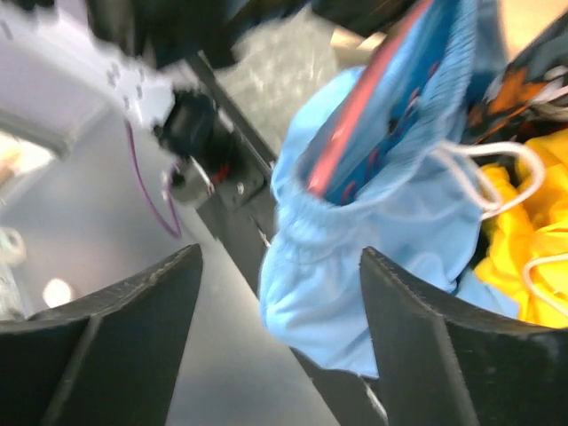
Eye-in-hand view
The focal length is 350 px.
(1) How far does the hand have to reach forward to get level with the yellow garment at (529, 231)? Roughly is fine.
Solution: 11 cm
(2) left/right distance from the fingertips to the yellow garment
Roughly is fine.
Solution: 22 cm right
